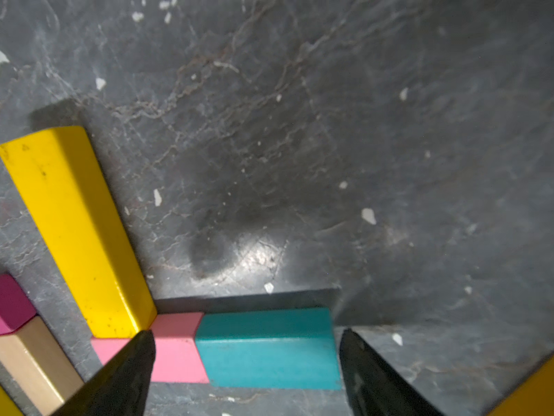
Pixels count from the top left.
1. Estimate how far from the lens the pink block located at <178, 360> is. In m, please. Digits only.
0.107
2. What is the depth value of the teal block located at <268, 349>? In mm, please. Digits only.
97
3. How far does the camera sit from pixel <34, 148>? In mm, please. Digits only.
76
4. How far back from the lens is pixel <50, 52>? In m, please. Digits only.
0.078
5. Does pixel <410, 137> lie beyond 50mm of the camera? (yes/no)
yes
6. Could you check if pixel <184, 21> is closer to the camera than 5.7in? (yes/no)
yes
